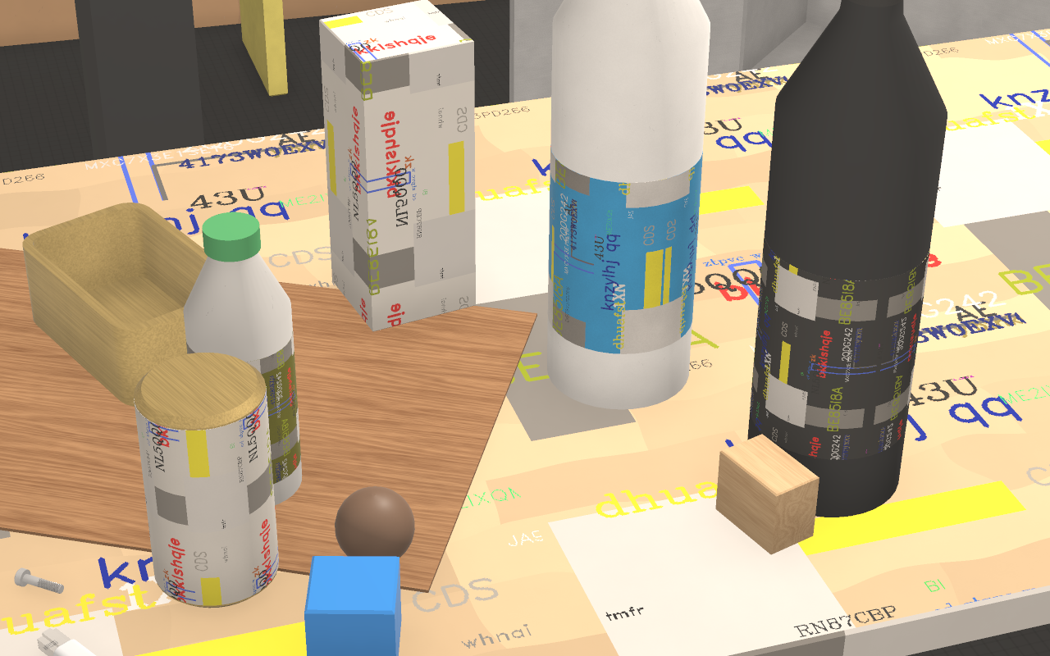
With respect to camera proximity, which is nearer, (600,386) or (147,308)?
(600,386)

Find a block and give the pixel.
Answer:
(767, 494)

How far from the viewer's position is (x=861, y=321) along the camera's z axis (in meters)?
1.068

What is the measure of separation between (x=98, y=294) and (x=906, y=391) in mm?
529

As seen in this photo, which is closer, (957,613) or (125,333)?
(957,613)

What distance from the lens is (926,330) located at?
4.273 feet

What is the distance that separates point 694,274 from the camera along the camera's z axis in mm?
1212

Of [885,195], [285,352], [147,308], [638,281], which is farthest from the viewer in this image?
[147,308]

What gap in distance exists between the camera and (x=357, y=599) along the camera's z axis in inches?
39.72

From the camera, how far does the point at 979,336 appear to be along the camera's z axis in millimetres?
1296

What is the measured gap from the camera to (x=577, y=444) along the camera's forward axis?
3.920 ft

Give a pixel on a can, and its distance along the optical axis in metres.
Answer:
(207,478), 1.017 metres

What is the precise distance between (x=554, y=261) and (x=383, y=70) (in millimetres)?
151

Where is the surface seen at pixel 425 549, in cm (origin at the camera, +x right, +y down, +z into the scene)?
(-5.4, 12.1, 110.9)

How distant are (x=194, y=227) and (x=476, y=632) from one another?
1.520 feet

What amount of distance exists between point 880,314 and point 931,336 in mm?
239

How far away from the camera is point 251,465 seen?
3.372 feet

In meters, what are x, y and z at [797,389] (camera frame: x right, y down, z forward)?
(0.147, 0.033, 1.101)

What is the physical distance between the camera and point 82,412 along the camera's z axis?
121.5 centimetres
